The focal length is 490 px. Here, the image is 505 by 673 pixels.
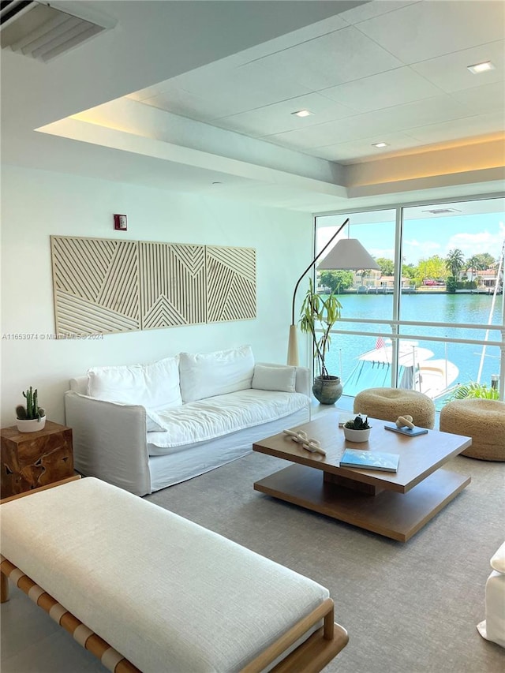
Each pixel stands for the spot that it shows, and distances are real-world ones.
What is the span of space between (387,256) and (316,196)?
4.28 feet

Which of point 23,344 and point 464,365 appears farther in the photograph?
point 464,365

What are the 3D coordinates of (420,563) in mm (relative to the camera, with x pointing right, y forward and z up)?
(906, 2625, -1222)

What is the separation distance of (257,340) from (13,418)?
9.51 ft

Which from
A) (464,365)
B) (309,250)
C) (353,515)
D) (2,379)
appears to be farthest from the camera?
(309,250)

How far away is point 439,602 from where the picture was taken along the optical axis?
7.57 ft

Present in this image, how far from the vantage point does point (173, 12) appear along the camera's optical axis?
1522 mm

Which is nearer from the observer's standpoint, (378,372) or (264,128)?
(264,128)

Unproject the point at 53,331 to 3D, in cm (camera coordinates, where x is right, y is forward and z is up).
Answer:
(-157, 384, 4)

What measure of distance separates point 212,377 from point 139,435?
1.45 m

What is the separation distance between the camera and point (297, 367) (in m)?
4.92

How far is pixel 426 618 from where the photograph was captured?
2193 millimetres

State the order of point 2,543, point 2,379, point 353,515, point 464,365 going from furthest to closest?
point 464,365, point 2,379, point 353,515, point 2,543

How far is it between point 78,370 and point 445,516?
2941 mm

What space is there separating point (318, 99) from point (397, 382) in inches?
143

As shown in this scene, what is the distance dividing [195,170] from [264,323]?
2475 millimetres

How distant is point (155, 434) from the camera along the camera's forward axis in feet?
11.4

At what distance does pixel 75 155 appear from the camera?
329 cm

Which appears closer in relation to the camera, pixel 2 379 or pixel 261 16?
pixel 261 16

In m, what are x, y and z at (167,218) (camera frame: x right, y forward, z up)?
(-0.81, 4.64, 1.13)

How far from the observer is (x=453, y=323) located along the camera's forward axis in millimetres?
5414

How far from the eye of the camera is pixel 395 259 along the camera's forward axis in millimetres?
5820

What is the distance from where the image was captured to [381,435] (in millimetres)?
3566
